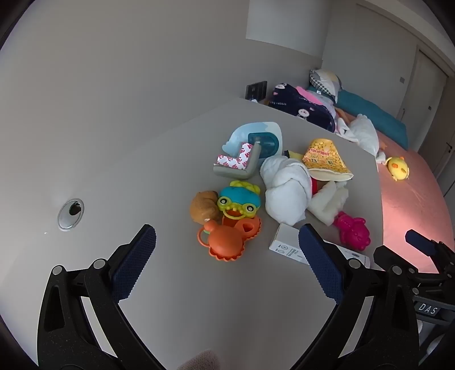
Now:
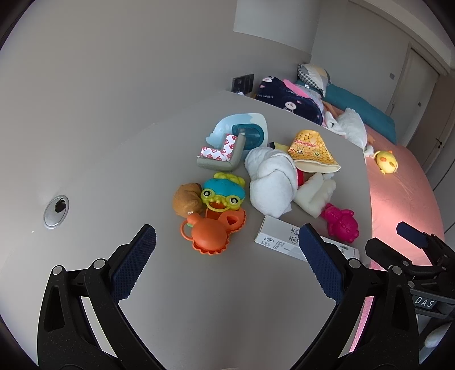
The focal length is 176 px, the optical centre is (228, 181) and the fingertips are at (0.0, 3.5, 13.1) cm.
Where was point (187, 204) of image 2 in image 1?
[205, 212]
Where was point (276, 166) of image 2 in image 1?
[291, 175]
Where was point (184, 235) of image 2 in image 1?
[201, 242]
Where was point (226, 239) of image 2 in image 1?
[241, 246]
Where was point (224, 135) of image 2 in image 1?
[240, 143]
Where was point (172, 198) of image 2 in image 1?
[190, 205]
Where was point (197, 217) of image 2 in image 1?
[214, 224]
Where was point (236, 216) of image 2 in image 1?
[252, 224]
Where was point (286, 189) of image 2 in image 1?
[300, 197]
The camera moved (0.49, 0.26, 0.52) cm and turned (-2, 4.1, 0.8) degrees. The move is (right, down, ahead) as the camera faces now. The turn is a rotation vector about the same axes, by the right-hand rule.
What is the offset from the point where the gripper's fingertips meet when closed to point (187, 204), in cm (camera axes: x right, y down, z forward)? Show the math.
In image 1: (205, 212)
Lens distortion: small
Corrected for the turn = (205, 212) rotated by (2, -4.1, -0.8) degrees = (193, 206)
Parallax in x = 193 - 187 = 6 px, too small to triangulate
Estimated depth ≈ 19.1 cm
Right of the camera = (x - centre x) × depth / focal length = (187 - 228) × 19.1 / 176 = -4.4 cm
Down from the camera = (y - centre y) × depth / focal length = (204 - 181) × 19.1 / 176 = 2.5 cm
From the fingertips = (right, down, depth) - fingertips = (-4.4, 2.5, 19.1) - (0.0, 3.5, 13.1) = (-4.4, -1.0, 6.0) cm
Is that point where the fingertips would close? no
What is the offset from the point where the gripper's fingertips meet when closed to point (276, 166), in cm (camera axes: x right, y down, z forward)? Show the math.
In image 1: (291, 175)
Lens distortion: small
Corrected for the turn = (291, 175) rotated by (2, -4.1, -0.8) degrees = (277, 168)
Parallax in y = 168 - 166 = 2 px, too small to triangulate
Estimated depth ≈ 19.0 cm
Right of the camera = (x - centre x) × depth / focal length = (276 - 228) × 19.0 / 176 = 5.2 cm
Down from the camera = (y - centre y) × depth / focal length = (166 - 181) × 19.0 / 176 = -1.6 cm
From the fingertips = (right, down, depth) - fingertips = (5.2, -1.6, 19.0) - (0.0, 3.5, 13.1) = (5.2, -5.1, 5.9) cm
Is that point where the fingertips would close? no
